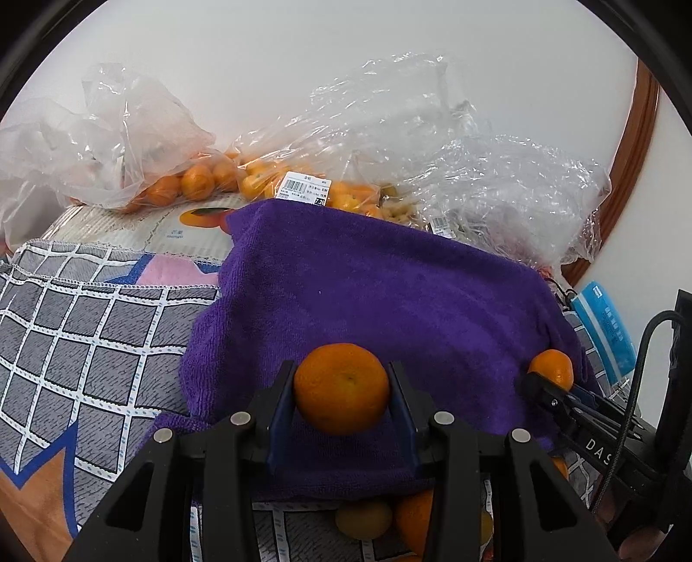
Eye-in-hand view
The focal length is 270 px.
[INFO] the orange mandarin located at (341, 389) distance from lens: 9 cm.
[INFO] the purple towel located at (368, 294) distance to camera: 21 cm.
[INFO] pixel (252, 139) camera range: 25 cm.
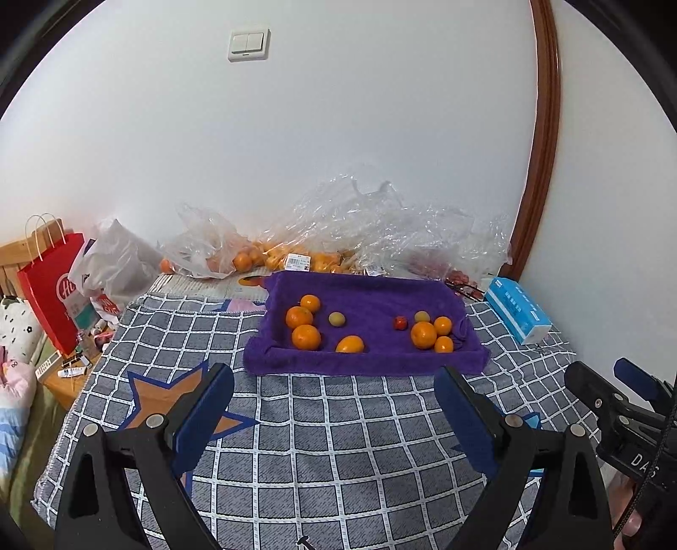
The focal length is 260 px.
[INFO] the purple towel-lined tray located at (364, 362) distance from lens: 33 cm.
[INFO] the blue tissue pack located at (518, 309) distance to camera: 42 cm.
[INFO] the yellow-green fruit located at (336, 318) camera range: 41 cm.
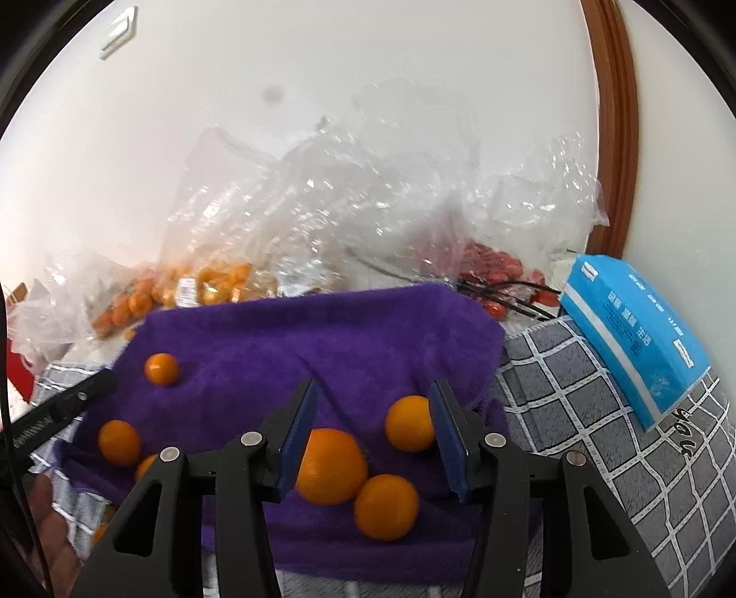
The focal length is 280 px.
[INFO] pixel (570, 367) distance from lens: 18 cm.
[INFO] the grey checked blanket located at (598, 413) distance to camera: 14 cm.
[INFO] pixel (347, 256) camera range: 26 cm.
